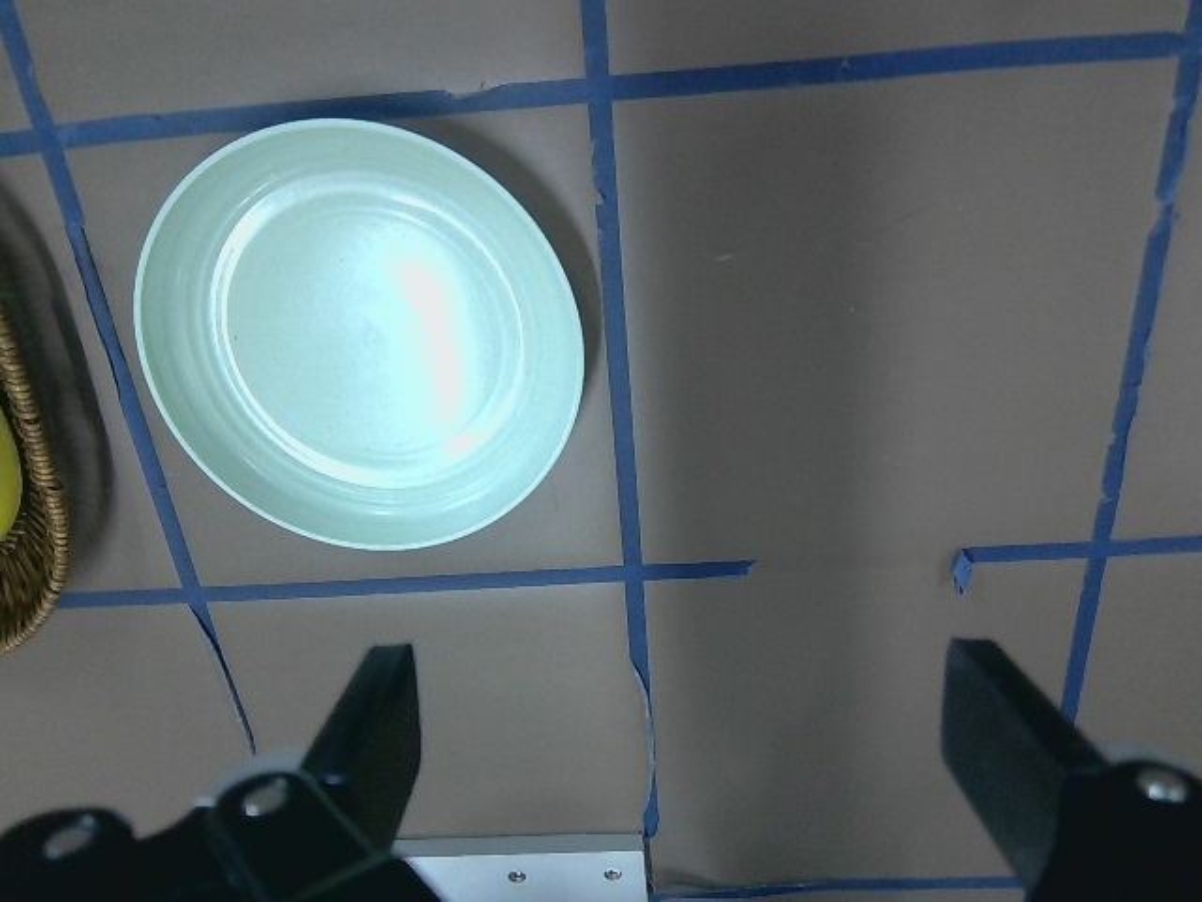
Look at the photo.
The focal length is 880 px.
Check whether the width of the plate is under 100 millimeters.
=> no
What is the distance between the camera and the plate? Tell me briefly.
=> Somewhere near 396 millimeters.
